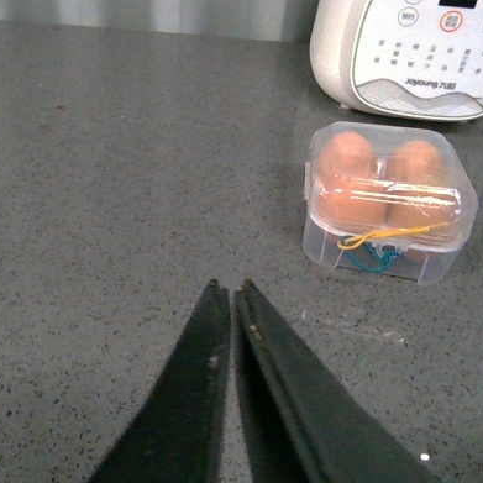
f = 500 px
Could you tell me the width of the box?
About 103 millimeters.
If I'm looking through this camera, how far away is the box?
About 298 millimeters.
